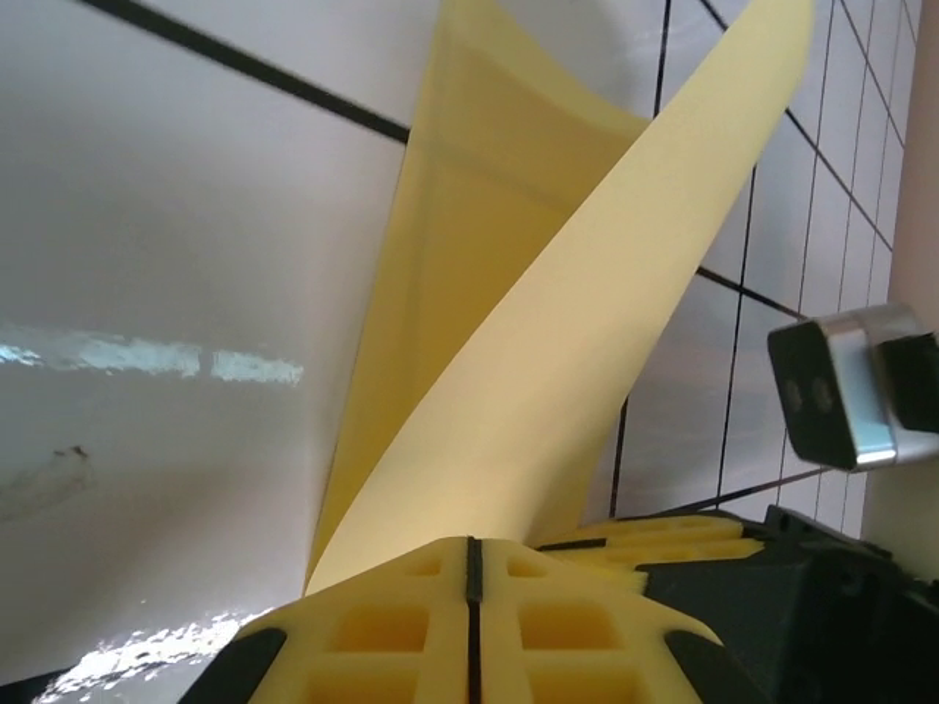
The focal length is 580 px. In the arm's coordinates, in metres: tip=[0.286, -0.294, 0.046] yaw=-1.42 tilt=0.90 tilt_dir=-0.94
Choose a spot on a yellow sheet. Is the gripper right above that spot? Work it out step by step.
Yellow sheet: at (471, 453)
Where the gripper would land: (339, 510)
Offset right in the picture ≈ 0.038 m
Offset up in the picture ≈ 0.005 m
Picture right, in the arm's axes = (cos(yaw), sin(yaw)) = (cos(-1.42), sin(-1.42)) = (0.150, -0.989)
Picture up, in the arm's axes = (-sin(yaw), cos(yaw)) = (0.989, 0.150)
Move = offset right × picture right + offset up × picture up = 0.038 × (0.150, -0.989) + 0.005 × (0.989, 0.150) = (0.011, -0.037) m
Target = tip + move = (0.286, -0.294) + (0.011, -0.037) = (0.297, -0.331) m
Distance to move = √(0.011² + (-0.037)²) = 0.039 m
Lined up (within 0.02 m)? 0.039 ≥ 0.02, so no
